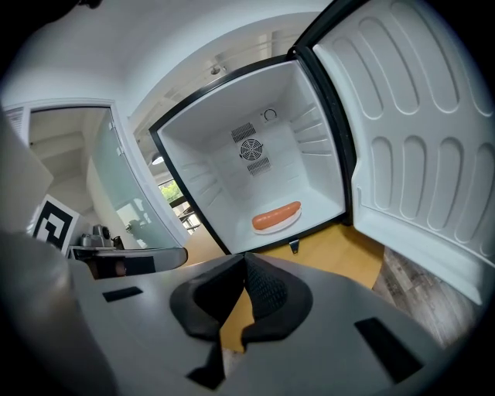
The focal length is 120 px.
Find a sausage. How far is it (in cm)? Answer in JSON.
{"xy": [275, 216], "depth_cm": 36.8}
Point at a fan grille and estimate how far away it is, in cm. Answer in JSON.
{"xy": [251, 148], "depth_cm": 42.9}
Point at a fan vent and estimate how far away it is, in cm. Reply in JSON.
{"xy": [240, 134], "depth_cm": 41.3}
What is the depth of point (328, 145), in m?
0.238
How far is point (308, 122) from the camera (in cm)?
26.5
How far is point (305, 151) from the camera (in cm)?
37.6
